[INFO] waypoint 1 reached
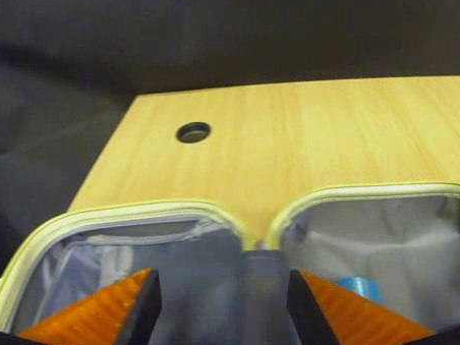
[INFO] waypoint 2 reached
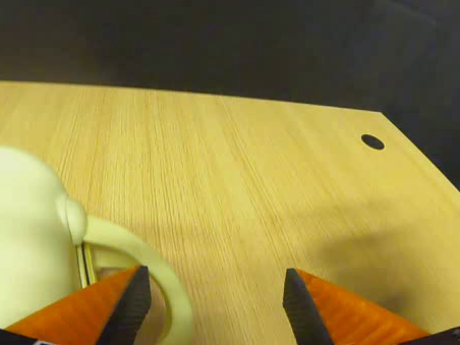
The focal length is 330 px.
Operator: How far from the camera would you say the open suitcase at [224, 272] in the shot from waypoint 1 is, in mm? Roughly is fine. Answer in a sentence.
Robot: It's 271 millimetres away.
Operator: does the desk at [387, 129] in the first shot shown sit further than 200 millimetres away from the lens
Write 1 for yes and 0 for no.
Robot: 1
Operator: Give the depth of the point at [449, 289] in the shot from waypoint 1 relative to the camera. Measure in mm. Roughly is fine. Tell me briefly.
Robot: About 238 millimetres from the camera.
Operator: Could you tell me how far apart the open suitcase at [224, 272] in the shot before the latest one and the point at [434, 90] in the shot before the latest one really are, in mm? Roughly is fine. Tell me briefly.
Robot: roughly 538 millimetres
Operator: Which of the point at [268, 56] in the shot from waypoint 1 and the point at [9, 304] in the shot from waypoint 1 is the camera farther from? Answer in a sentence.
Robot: The point at [268, 56] in the shot from waypoint 1, it's more distant.
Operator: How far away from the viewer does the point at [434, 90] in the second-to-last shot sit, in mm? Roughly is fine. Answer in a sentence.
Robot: The point at [434, 90] in the second-to-last shot sits about 518 millimetres away.
